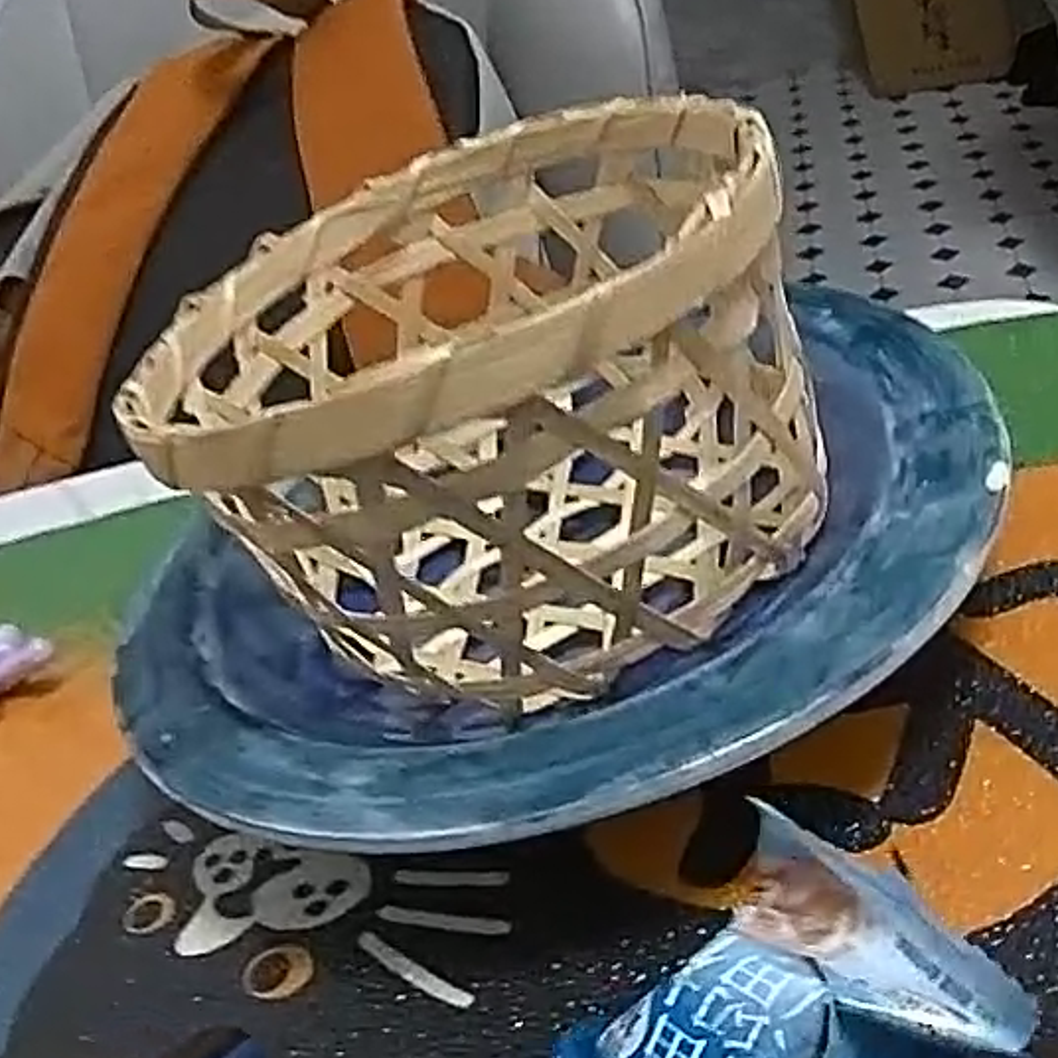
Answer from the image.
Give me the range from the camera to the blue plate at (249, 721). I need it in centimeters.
Close to 24 cm.
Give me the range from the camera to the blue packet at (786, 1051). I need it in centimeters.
Close to 16 cm.
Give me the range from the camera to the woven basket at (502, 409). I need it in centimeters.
Close to 19 cm.
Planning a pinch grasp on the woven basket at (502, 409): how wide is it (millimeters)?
Probably around 91 mm.
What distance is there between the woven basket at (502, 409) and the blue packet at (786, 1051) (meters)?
0.09 m or so.
